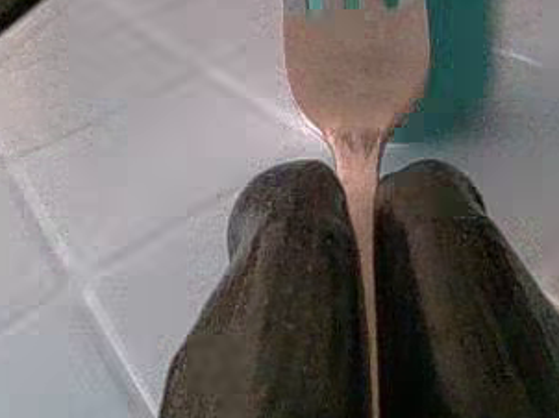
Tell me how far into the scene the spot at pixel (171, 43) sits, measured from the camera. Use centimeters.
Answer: 40.1 cm
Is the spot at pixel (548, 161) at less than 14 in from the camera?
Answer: yes
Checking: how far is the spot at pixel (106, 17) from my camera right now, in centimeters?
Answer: 46.3 cm
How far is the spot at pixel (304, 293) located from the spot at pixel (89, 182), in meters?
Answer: 0.234 m
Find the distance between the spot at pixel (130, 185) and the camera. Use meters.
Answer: 0.281 m
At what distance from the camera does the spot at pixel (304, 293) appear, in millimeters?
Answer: 68 mm
